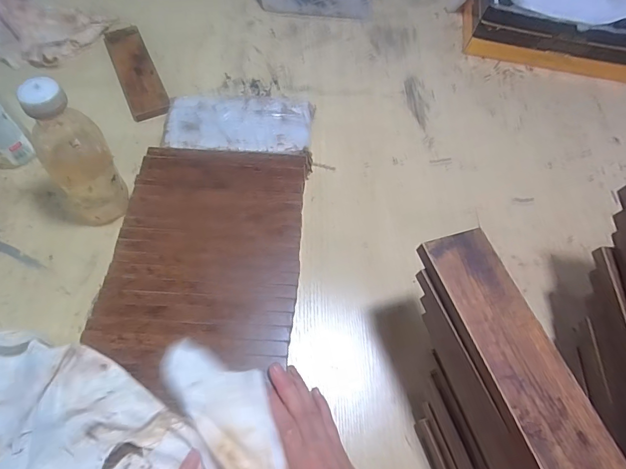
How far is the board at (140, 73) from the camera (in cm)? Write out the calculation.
Endpoints: (120, 28), (154, 117)
Physical span ≈ 16.3 cm
Span in the image = √((154 - 120)² + (117 - 28)²) = 95 px
Focal length ≈ 380 px
Depth = focal length · physical span / span in the image = 380 · 16.3 / 95 = 65.2 cm
